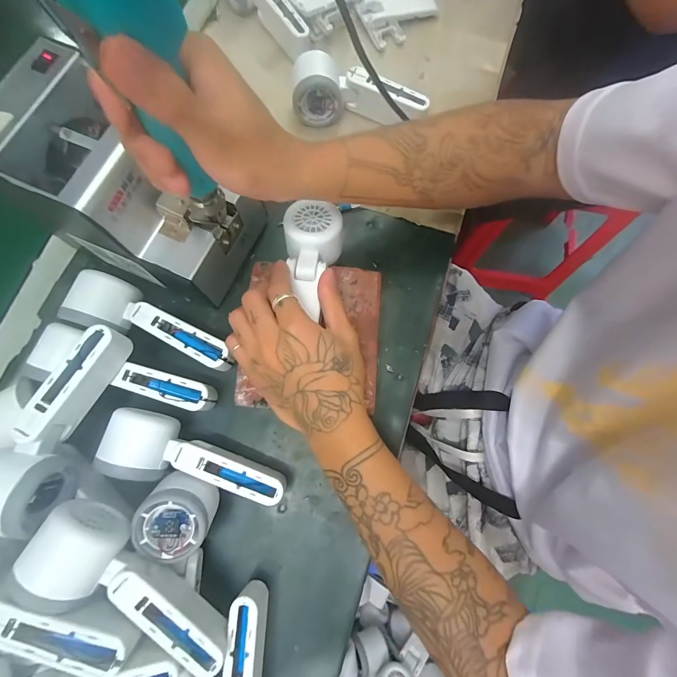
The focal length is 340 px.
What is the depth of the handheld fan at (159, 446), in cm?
31.1
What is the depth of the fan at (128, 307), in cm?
34.0
